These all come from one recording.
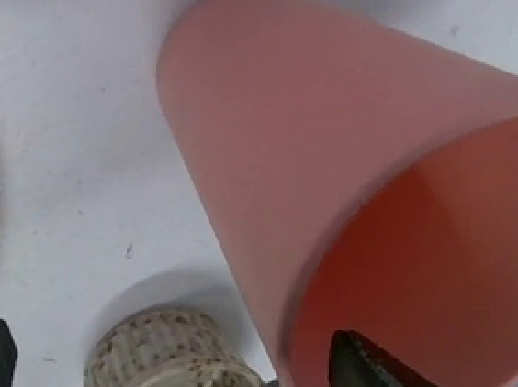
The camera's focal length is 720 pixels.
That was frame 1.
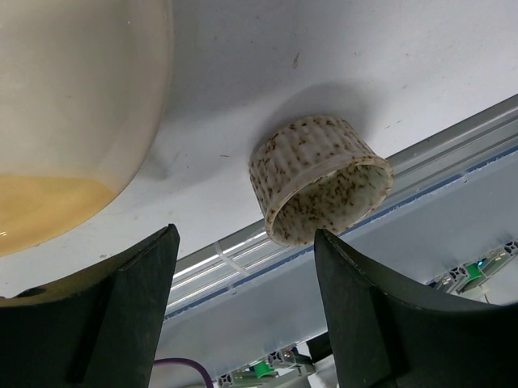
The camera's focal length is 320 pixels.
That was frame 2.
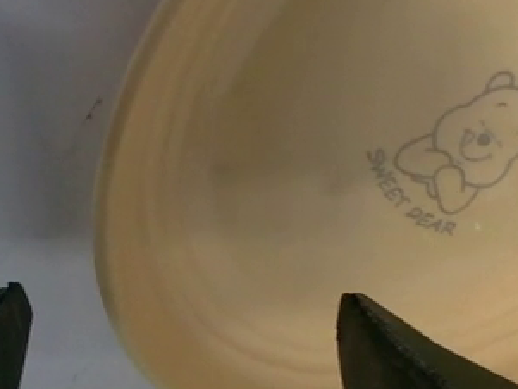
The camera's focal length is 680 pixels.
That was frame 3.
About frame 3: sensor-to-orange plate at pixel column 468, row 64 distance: 6.7 inches
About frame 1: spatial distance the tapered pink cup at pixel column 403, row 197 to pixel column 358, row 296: 1.4 inches
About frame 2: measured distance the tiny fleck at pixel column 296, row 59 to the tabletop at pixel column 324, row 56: 0.5 inches
